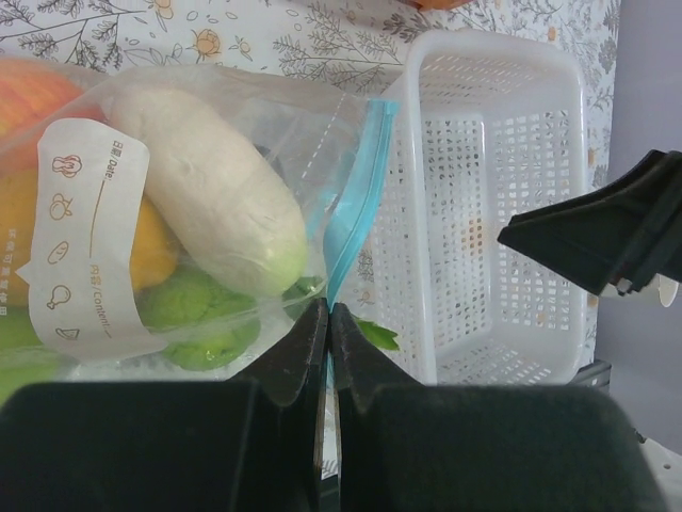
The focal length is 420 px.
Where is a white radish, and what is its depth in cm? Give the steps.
Pixel: (228, 207)
Edge pixels: (140, 86), (287, 288)
Apparent size = √((287 - 140)² + (288 - 86)²) = 250 px
Physical size ≈ 12.8 cm
Depth = focal length × physical size / apparent size = 420 × 12.8 / 250 = 21.5 cm
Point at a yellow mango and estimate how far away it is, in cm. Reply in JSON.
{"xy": [155, 245], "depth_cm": 21.6}
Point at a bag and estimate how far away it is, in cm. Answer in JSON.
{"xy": [176, 196], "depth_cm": 20.5}
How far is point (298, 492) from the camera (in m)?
0.066
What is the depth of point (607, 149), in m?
0.712
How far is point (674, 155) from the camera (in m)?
0.253
